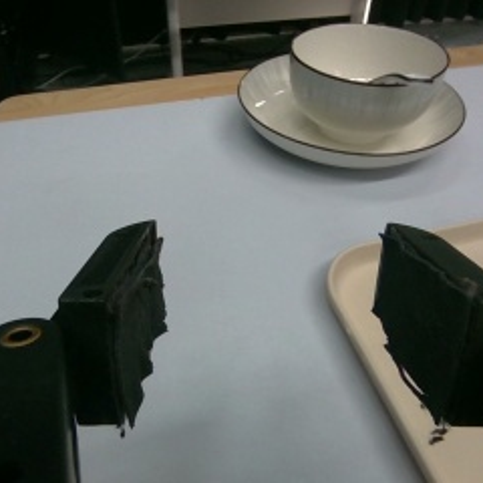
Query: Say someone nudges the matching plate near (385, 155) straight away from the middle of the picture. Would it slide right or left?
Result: Right.
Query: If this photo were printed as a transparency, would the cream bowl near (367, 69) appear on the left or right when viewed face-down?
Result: Left.
